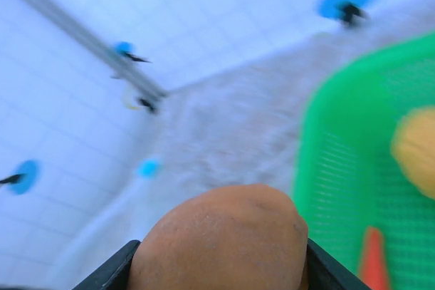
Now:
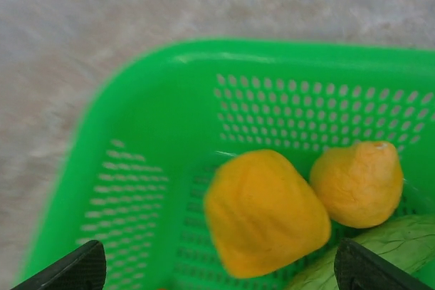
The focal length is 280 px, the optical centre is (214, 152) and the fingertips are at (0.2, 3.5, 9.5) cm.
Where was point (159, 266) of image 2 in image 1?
[366, 214]
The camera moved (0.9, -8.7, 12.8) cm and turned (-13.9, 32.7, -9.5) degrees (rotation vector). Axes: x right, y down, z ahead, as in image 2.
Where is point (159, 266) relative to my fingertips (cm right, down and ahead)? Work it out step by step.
Same point in image 1: (366, 214)
Lens distortion: small
Without the rotation = (366, 214) rotated by (13.9, -32.7, 9.5) degrees = (187, 149)
Parallax in y = 149 - 266 = -117 px
Pixels from centre = 149 - 152 = -3 px
Depth = (focal length * move down - pixels from centre * move ahead) / parallax = (280 * (-8.7) - (-3) * 12.8) / (-117) = (-2436 - (-38.4)) / (-117) = -2397.6 / (-117) = 20.5 cm
Right of the camera = (x - centre x) * depth / focal length = (159 - 214) * 20.5 / 280 = -4.0 cm
Down from the camera = (y - centre y) * depth / focal length = (266 - 152) * 20.5 / 280 = 8.3 cm
Offset = (right, down, depth) - fingertips = (-4.0, 8.3, 20.5) - (0.2, 3.5, 9.5) = (-4.2, 4.8, 11.0) cm
Between the fingers? no
